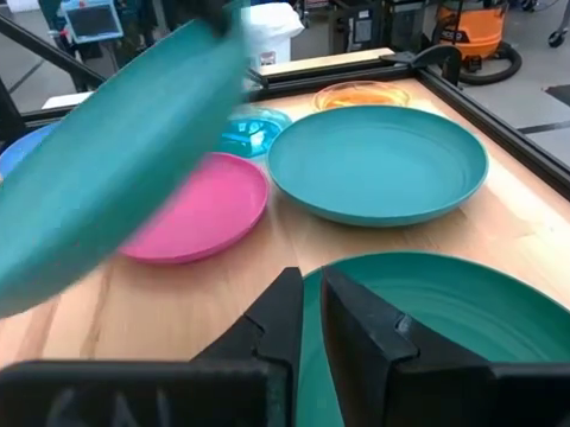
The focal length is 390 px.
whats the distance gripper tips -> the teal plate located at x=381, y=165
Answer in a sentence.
The teal plate located at x=381, y=165 is 40 centimetres away.
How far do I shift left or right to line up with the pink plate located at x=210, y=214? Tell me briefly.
Around 8 centimetres left.
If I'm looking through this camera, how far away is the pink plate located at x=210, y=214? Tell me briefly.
Approximately 44 centimetres.
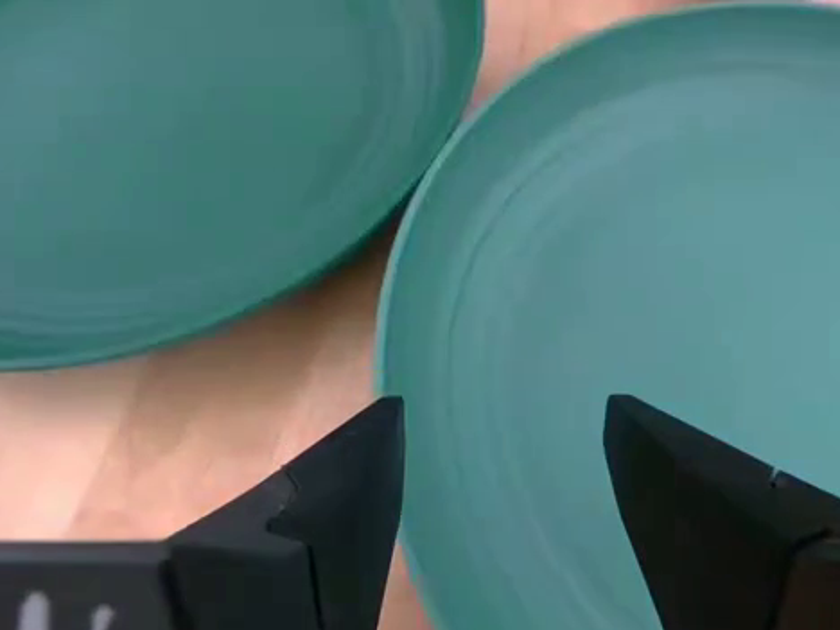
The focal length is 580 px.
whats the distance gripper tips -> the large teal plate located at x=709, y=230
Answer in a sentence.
The large teal plate located at x=709, y=230 is 12 centimetres away.
